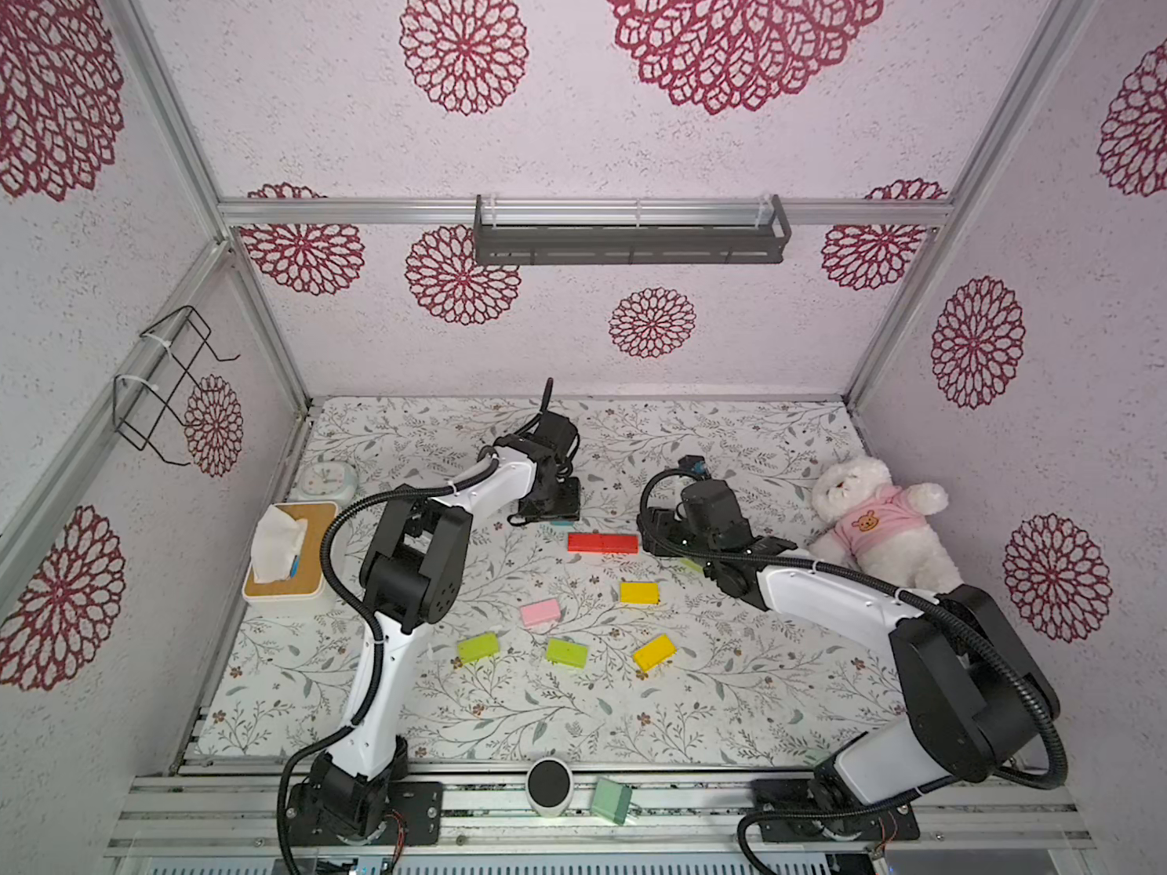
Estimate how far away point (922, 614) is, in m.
0.487
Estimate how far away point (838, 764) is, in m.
0.650
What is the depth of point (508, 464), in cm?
73.7
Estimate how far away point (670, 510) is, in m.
0.831
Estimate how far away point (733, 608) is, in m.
0.943
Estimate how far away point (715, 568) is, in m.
0.704
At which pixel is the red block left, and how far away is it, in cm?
(586, 542), 100.9 cm
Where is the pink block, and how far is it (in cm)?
(548, 610), 93.3 cm
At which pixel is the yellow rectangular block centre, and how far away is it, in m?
(630, 592), 0.965 m
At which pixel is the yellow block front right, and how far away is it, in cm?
(655, 651), 89.2 cm
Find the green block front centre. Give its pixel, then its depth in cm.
(559, 651), 89.4 cm
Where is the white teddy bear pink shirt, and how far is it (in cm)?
(877, 527), 92.9 cm
